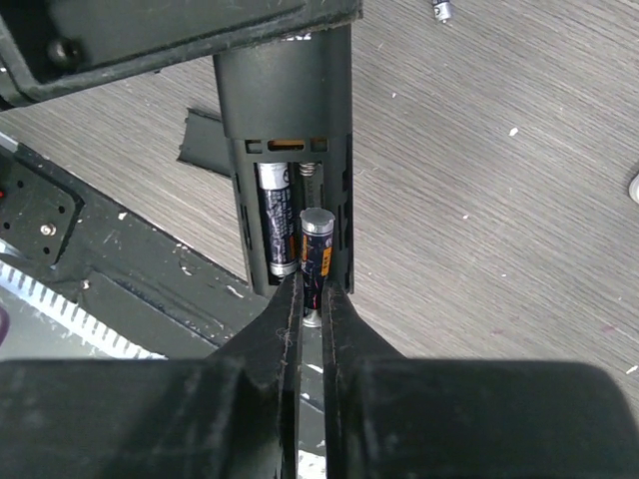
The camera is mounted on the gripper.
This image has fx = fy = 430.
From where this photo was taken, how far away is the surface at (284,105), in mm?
123 mm
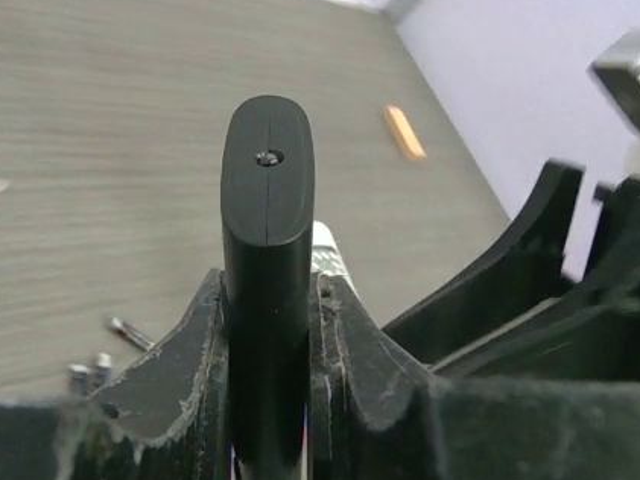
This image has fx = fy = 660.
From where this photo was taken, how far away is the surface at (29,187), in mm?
479 mm
